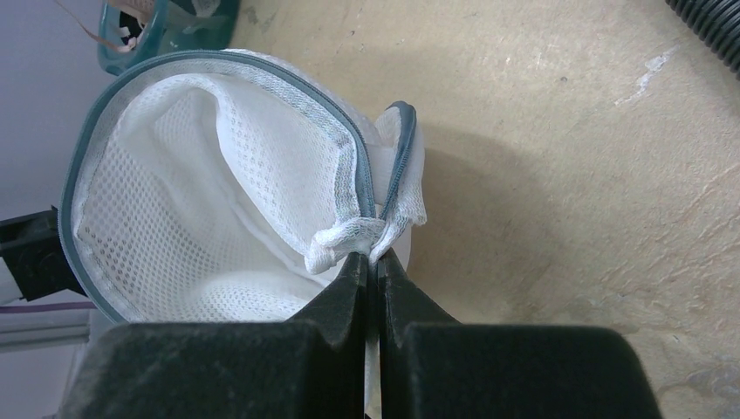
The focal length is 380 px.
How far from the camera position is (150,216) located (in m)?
0.170

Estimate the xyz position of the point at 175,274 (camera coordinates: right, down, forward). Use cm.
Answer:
(-9.4, 2.7, 17.5)

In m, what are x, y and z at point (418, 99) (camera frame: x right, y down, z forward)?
(0.026, -0.074, 0.242)

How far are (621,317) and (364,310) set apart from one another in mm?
131

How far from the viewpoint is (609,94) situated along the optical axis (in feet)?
0.556

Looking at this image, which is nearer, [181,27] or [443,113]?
[443,113]

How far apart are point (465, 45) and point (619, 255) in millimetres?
142

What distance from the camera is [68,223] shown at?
160mm

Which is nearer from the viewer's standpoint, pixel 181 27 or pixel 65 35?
pixel 181 27

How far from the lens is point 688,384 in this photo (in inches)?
5.61

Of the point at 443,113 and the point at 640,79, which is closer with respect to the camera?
the point at 640,79

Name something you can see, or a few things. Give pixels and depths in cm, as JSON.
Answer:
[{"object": "bag", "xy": [362, 234], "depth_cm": 13.0}]

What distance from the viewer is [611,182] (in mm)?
166

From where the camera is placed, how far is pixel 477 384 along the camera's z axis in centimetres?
3.1

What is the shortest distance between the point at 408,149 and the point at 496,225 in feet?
0.268

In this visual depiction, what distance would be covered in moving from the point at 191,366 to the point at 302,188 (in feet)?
0.392

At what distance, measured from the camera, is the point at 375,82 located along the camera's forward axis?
269 millimetres

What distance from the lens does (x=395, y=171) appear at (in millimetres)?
137
